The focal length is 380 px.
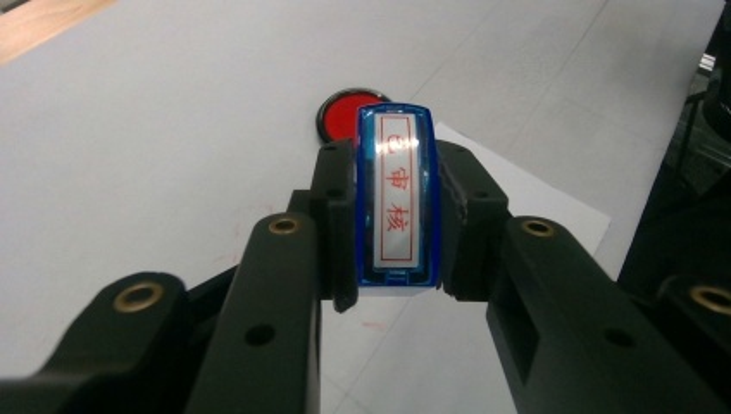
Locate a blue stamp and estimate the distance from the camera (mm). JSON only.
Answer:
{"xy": [395, 200], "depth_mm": 101}

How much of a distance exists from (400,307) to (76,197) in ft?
0.79

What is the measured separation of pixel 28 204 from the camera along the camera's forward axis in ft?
0.85

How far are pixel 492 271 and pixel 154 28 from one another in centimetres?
39.4

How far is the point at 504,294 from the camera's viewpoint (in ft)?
0.27

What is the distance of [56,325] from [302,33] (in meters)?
0.30

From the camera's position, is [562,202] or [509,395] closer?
[509,395]

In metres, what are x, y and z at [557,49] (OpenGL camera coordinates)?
(0.188, 0.155, -0.364)

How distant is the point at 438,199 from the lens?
0.10 m

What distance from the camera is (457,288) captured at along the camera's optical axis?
0.09 m

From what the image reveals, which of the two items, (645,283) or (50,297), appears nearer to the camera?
(50,297)

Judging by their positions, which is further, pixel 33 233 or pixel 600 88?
pixel 600 88

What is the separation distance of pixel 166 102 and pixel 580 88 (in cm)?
36.3

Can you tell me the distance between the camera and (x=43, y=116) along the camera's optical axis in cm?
29.6

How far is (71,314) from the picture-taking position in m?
0.23

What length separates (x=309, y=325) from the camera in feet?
0.18

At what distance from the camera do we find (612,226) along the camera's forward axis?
27.3cm

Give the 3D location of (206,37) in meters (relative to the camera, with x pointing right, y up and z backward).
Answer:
(-0.149, 0.159, -0.348)
